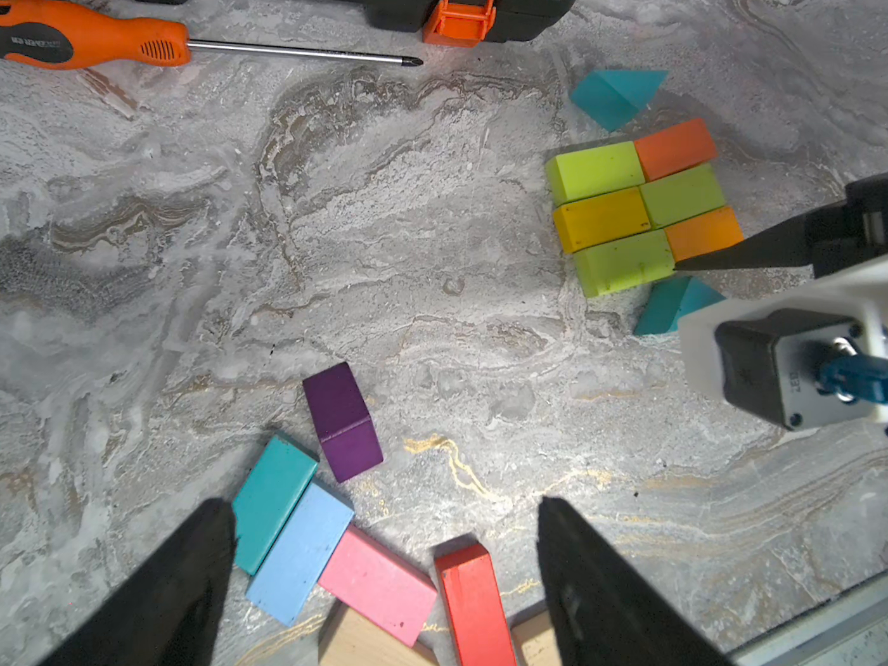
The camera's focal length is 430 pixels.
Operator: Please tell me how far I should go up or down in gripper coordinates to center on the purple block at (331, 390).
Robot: Shift 72mm down.
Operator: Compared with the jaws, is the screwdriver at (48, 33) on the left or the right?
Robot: From what I can see, left.
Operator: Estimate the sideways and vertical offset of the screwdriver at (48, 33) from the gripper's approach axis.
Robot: Shift 186mm left and 97mm up.
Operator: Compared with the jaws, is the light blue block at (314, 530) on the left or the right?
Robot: From what I can see, left.
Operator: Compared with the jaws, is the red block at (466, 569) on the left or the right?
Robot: From what I can see, right.
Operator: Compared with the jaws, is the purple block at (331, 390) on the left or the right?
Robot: From what I can see, left.
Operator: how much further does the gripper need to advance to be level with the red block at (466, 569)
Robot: 81mm ahead.
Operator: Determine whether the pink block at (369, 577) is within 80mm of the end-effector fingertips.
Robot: no
